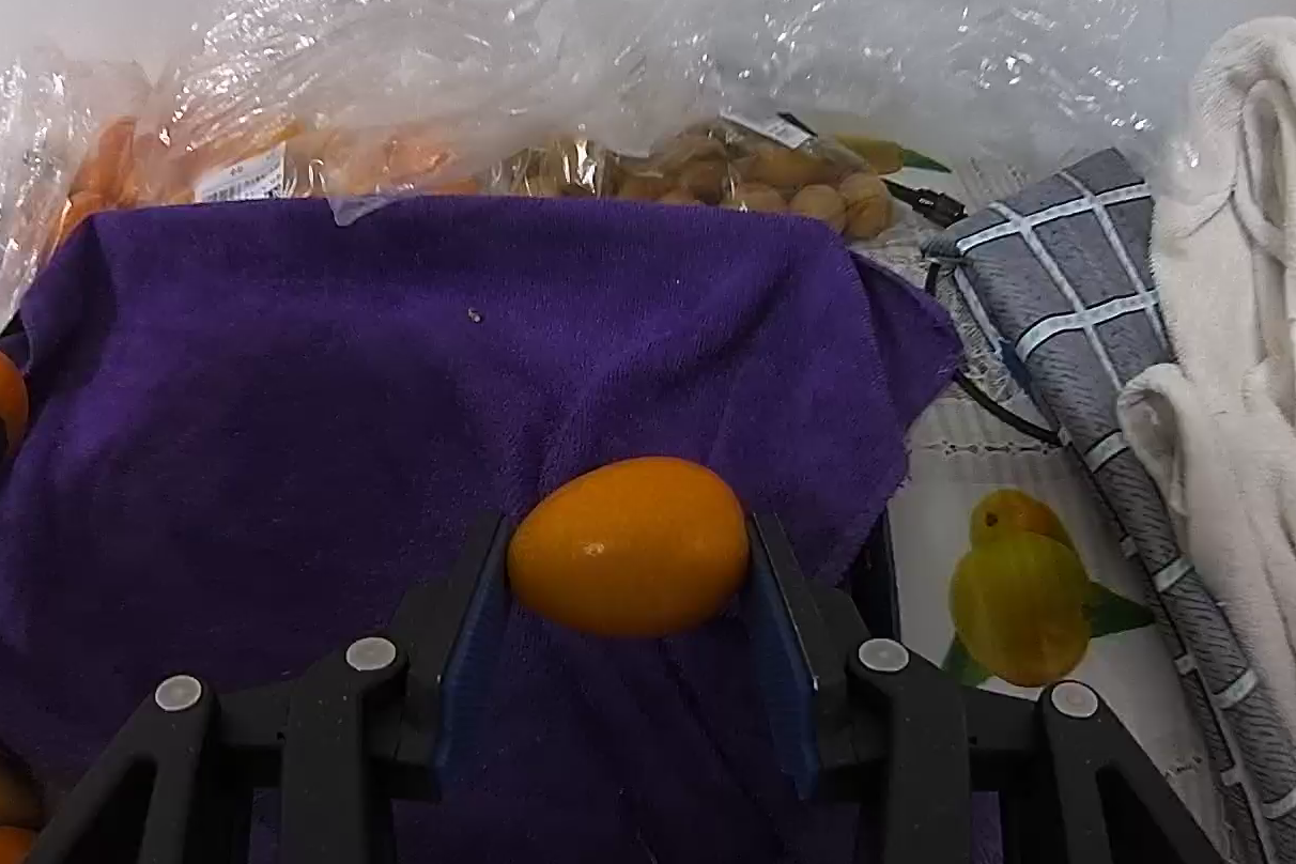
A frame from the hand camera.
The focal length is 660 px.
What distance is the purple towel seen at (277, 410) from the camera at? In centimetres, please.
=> 19.8
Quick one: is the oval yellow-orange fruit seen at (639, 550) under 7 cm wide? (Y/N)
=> Y
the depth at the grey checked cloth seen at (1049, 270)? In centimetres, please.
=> 19.0
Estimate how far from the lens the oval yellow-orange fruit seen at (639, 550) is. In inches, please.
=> 3.9
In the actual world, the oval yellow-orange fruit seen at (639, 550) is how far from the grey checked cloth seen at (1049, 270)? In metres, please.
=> 0.179
